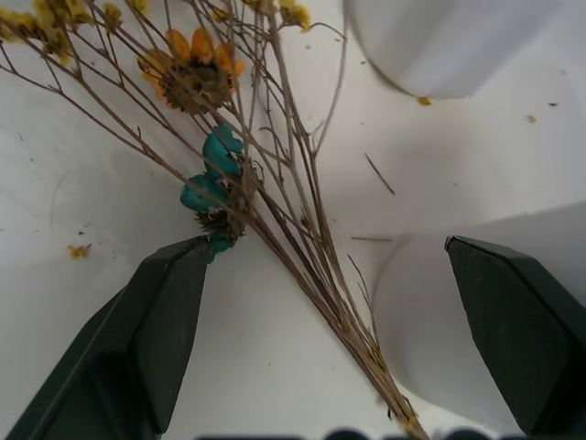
Which is nearest the camera out of the surface at (444,130) and the surface at (12,89)?

surface at (12,89)

Am I right that the surface at (138,238) is closer to the camera than the yellow bouquet located at (302,248), or not?

Yes.

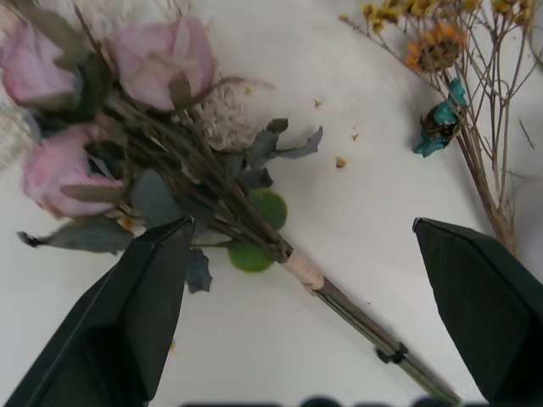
Which is nearest the camera out of the surface at (176,245) and the wrapped stems located at (301,269)?

surface at (176,245)

Am I right that the surface at (120,260) is closer to the camera than the surface at (499,163), or not?

Yes.

